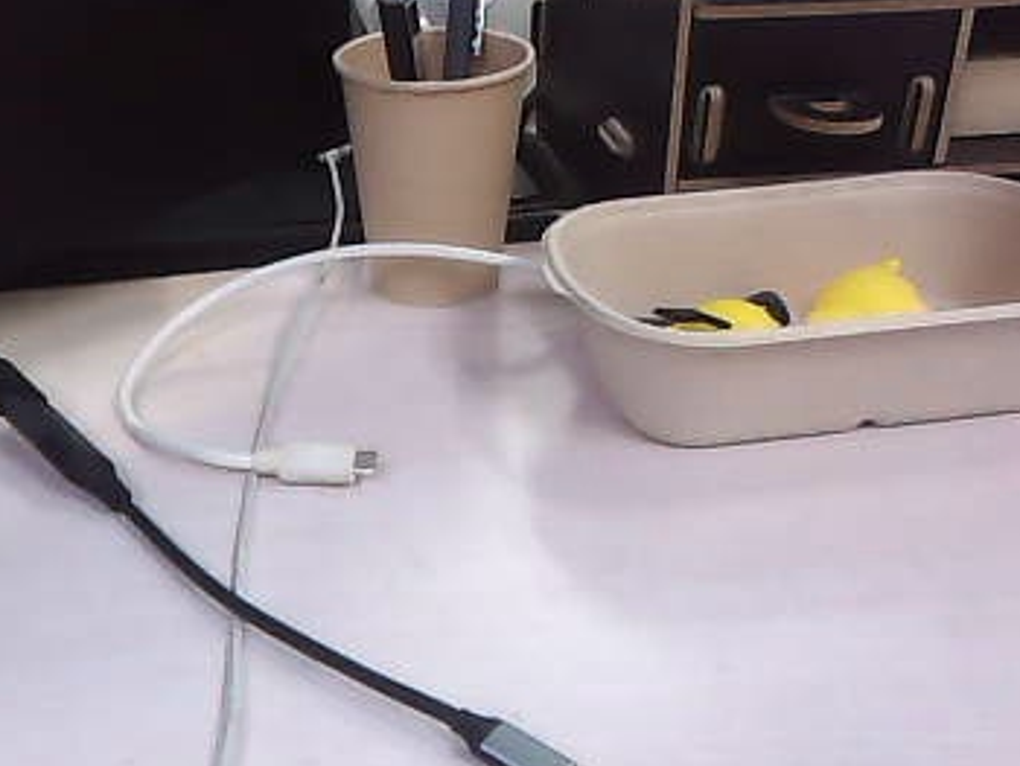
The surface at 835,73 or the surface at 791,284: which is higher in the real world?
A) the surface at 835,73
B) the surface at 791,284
A) the surface at 835,73
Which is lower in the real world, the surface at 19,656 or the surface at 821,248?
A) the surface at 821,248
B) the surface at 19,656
B) the surface at 19,656
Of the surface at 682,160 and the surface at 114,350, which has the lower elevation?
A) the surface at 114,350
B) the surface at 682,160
A) the surface at 114,350
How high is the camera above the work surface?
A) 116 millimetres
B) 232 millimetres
B) 232 millimetres
